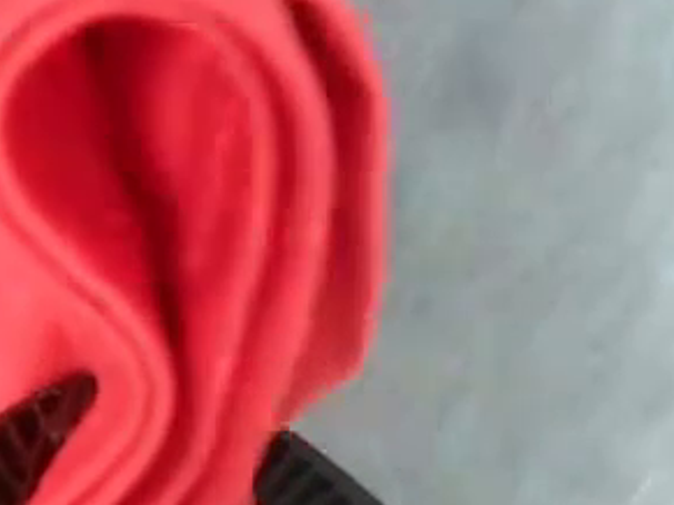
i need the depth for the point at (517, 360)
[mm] Depth: 225 millimeters.
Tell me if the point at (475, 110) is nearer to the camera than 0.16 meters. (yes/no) No
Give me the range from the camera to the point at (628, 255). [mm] 232 millimeters from the camera.
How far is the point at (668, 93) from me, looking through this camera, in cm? I'd say 22.7 centimeters.
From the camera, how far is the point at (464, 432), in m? Approximately 0.223 meters.
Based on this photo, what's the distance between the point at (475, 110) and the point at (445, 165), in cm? Looks like 1.2 centimeters.
